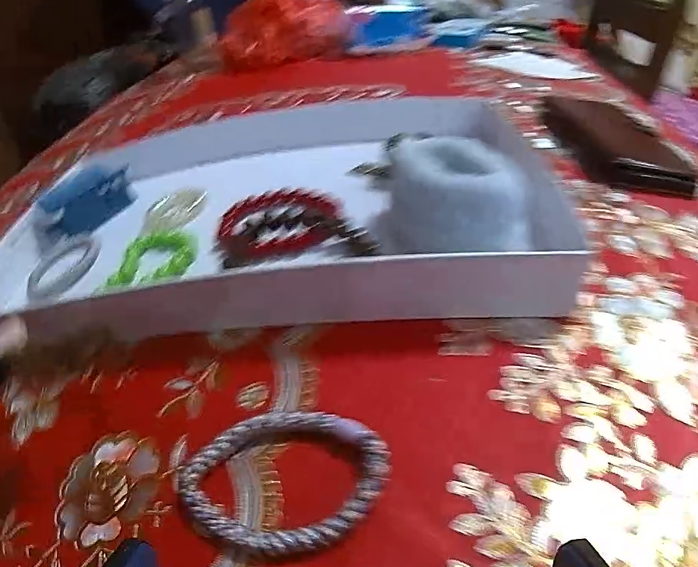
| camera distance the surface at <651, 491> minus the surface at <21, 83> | -0.79 meters |
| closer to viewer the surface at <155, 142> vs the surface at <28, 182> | The surface at <155, 142> |
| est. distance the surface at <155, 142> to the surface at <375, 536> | 0.34 meters |
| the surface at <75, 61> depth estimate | 0.86 meters |
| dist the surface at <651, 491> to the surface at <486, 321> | 0.09 meters |
